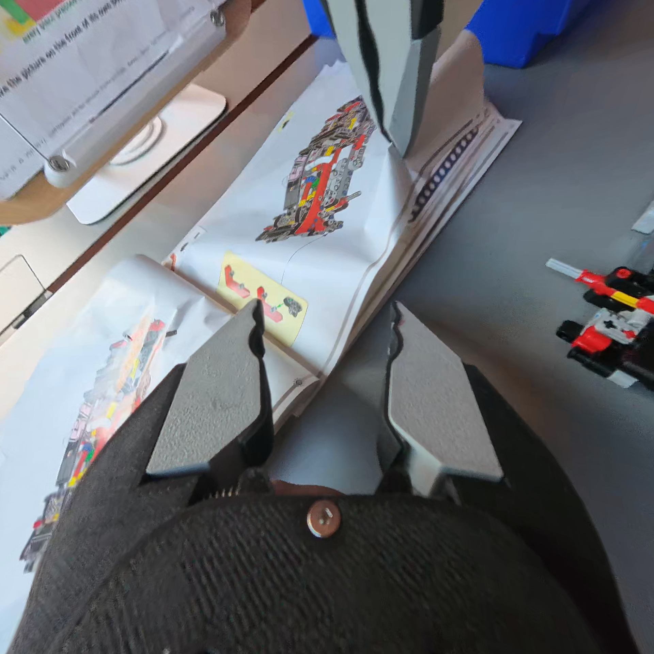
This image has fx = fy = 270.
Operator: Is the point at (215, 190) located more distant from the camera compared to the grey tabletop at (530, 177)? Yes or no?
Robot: Yes
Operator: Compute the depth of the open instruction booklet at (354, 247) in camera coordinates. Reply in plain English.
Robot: 19.8 centimeters or so.
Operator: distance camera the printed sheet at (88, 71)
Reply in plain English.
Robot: 21.8 centimeters, roughly.
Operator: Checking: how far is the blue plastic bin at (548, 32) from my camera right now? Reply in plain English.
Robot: 20.3 centimeters.
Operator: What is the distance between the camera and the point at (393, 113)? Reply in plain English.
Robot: Depth: 14.4 centimeters.
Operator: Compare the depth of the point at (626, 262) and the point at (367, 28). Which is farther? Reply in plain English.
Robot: The point at (626, 262).
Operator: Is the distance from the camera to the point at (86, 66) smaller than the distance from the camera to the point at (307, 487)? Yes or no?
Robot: No
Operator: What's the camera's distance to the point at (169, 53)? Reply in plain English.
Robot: 23.5 centimeters.
